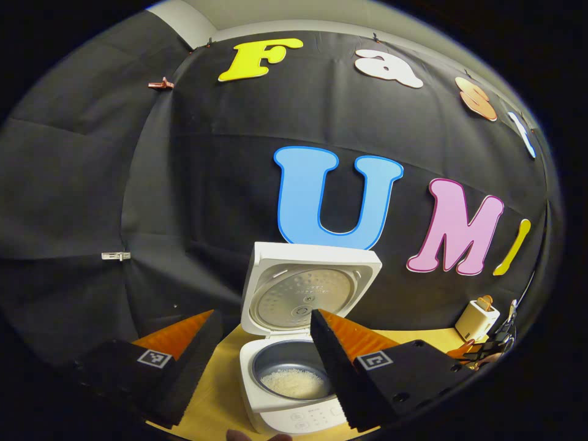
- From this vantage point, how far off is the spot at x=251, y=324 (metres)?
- It's 0.325 metres away.
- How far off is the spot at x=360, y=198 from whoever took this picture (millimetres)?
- 489 millimetres, roughly.
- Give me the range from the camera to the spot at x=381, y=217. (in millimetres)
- The depth is 486 millimetres.
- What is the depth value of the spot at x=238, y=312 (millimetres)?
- That's 634 millimetres.
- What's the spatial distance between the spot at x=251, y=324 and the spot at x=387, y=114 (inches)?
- 26.7 inches
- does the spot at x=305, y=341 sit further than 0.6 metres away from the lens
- no
